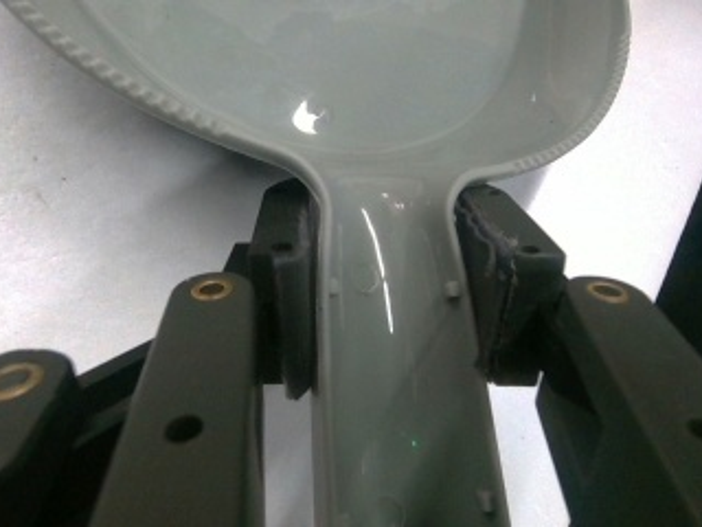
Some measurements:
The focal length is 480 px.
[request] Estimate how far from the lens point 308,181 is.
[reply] 9 cm
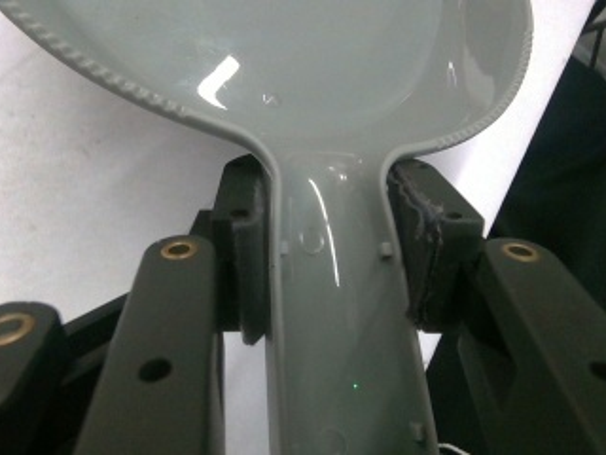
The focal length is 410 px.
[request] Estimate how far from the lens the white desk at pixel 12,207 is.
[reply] 14 cm
